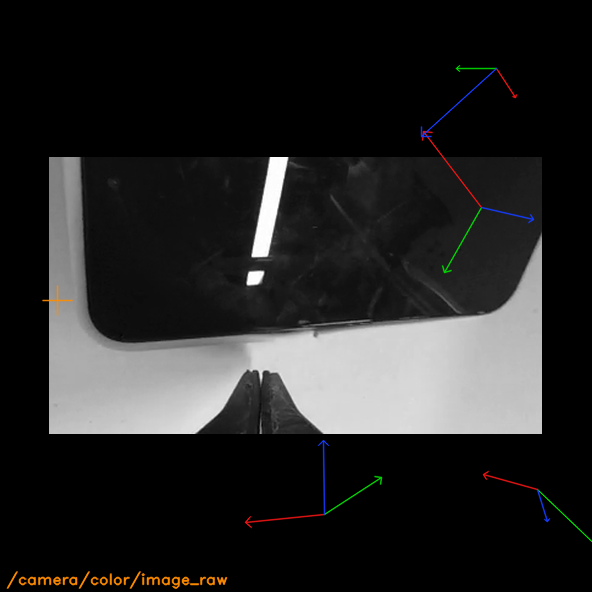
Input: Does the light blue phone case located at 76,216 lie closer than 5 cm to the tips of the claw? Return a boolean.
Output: false
